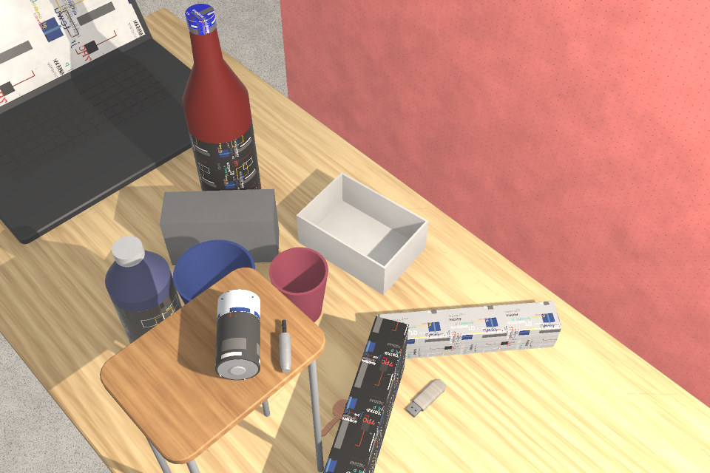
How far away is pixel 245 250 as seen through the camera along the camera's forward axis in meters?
0.840

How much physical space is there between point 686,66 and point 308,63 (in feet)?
2.673

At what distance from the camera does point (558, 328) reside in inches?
33.92

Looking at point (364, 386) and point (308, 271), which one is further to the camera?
point (308, 271)

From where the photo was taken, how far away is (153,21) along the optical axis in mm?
1280

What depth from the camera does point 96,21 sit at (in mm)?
1173

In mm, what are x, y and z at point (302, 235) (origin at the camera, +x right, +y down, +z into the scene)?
(-65, -1, 970)

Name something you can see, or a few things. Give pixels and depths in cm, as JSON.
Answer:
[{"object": "bottle", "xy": [217, 111], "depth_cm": 85.7}, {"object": "bin", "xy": [363, 231], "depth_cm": 99.7}]

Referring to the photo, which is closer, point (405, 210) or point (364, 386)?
point (364, 386)

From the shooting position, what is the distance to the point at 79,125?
1107mm

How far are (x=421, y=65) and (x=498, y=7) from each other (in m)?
0.225

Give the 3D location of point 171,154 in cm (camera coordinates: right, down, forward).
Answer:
(-25.5, -11.4, 107.3)

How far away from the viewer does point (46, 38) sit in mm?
1135

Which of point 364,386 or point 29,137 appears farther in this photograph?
point 29,137

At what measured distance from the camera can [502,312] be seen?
0.872 m

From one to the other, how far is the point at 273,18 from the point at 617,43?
5.671 ft

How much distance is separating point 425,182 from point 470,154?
0.170m

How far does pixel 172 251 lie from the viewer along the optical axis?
0.945 m
